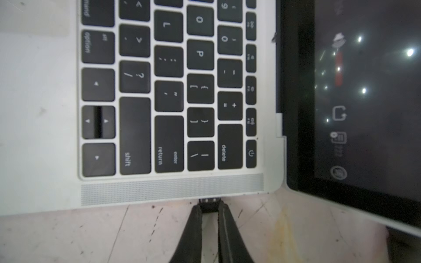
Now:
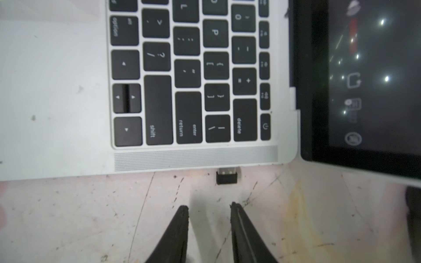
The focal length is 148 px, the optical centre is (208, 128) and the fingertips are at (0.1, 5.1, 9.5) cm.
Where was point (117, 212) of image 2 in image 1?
[84, 249]
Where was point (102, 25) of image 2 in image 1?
[72, 39]
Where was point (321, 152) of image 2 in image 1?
[307, 183]
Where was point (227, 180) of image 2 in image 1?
[210, 207]
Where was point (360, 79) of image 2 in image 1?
[345, 112]
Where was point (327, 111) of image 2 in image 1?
[313, 141]
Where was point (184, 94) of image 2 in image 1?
[165, 118]
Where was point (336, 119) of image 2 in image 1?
[322, 150]
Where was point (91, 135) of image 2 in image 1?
[53, 165]
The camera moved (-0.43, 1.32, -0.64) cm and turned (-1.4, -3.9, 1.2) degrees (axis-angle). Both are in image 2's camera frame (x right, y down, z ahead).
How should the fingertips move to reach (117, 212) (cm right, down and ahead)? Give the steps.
In image 1: (84, 249)
Lens distortion: small
With the camera's turn undone = (84, 249) rotated by (1.4, 3.9, -1.2) degrees = (105, 239)
Disparity in y = 239 - 212 = 27 px
Pixels from centre = 239 - 128 = 111 px
Depth = (focal length × move down - pixels from centre × move ahead) / disparity = (148 × 1.32 - 111 × (-0.64)) / 27 = (195.36 - (-71.04)) / 27 = 266.4 / 27 = 9.9 cm
Right of the camera ≈ -6.1 cm
Down from the camera ≈ 5.2 cm
Offset = (right, down, depth) - fingertips = (-6.1, 5.2, 9.9) - (0.1, 5.1, 9.5) = (-6.2, 0.1, 0.4) cm
Between the fingers? no
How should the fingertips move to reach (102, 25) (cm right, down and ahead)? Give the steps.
In image 1: (72, 39)
Lens distortion: small
With the camera's turn undone = (72, 39) rotated by (1.4, 3.9, -1.2) degrees = (86, 42)
Disparity in y = 42 - 25 = 17 px
Pixels from centre = 42 - 128 = -86 px
Depth = (focal length × move down - pixels from centre × move ahead) / disparity = (148 × 1.32 - (-86) × (-0.64)) / 17 = (195.36 - 55.04) / 17 = 140.32 / 17 = 8.3 cm
Right of the camera ≈ -6.0 cm
Down from the camera ≈ -5.4 cm
Offset = (right, down, depth) - fingertips = (-6.0, -5.4, 8.3) - (0.1, 5.1, 9.5) = (-6.1, -10.5, -1.2) cm
Between the fingers? no
